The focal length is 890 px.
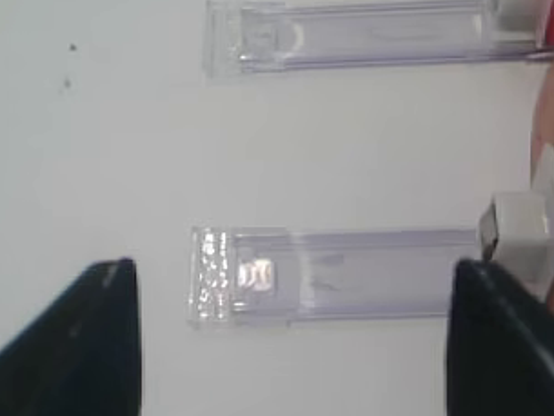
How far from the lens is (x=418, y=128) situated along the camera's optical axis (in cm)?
36.7

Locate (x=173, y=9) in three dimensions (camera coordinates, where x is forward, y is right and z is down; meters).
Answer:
(0.408, -0.048, -0.092)

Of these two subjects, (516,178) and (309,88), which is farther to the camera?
(309,88)

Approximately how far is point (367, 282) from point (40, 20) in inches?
7.79

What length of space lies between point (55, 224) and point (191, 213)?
0.05 m

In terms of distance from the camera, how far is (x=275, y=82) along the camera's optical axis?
38.4 centimetres

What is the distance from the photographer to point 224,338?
33.3 cm

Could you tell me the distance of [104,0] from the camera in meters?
0.41

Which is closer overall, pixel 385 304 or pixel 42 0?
pixel 385 304

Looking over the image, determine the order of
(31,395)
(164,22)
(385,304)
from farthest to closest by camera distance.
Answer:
(164,22), (385,304), (31,395)

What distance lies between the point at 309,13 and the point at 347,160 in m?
0.08

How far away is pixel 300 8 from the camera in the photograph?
15.83 inches

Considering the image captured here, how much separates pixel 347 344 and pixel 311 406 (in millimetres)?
25

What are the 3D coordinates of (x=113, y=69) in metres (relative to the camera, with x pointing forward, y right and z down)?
(0.394, -0.073, -0.061)

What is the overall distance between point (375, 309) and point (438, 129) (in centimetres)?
8.3

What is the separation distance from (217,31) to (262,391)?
164 millimetres

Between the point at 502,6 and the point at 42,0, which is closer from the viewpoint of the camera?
the point at 502,6

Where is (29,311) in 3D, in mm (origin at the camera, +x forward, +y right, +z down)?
(343, -92, 38)

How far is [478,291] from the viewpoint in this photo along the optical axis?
0.349ft

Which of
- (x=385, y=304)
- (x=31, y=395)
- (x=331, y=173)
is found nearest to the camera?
(x=31, y=395)

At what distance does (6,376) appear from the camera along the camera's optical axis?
89 mm

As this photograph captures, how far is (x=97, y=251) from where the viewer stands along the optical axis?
353mm

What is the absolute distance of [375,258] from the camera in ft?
1.12
